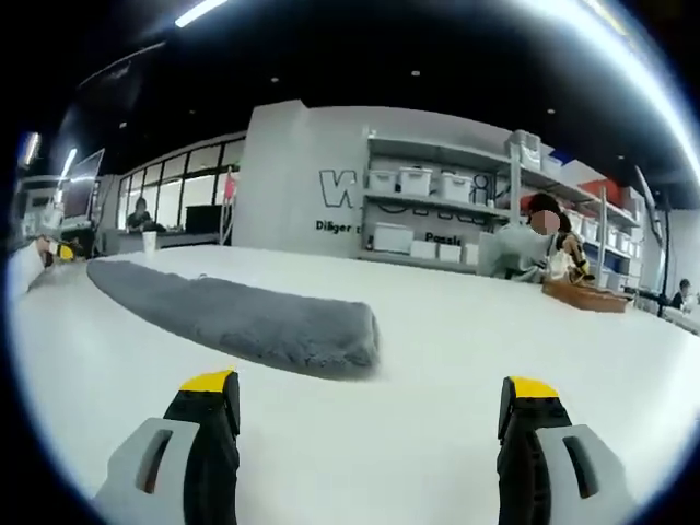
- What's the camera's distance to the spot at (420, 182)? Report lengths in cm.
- 188.5 cm
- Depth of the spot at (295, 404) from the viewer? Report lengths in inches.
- 5.2 in
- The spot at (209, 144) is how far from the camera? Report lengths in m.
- 3.103 m
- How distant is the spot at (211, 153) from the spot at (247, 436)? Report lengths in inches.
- 185.4 in
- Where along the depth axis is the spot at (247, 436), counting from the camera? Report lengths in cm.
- 9.4 cm
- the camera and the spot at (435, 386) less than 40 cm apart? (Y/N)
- Y
